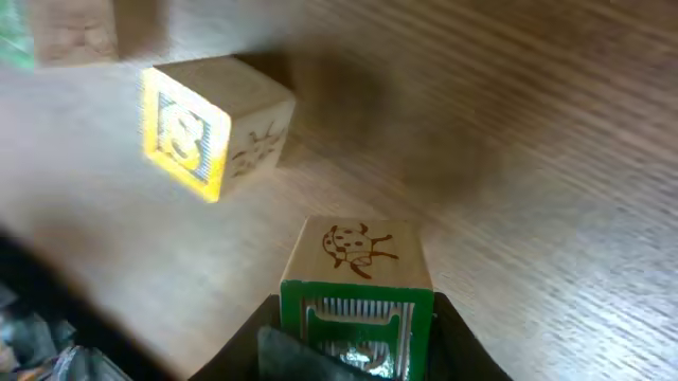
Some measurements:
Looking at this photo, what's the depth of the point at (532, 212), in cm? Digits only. 9.1
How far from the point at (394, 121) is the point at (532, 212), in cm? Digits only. 4.4
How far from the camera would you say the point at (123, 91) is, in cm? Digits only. 14.7
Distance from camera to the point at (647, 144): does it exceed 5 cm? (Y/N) Y
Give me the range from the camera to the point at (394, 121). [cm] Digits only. 9.8
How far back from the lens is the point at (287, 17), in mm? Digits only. 99
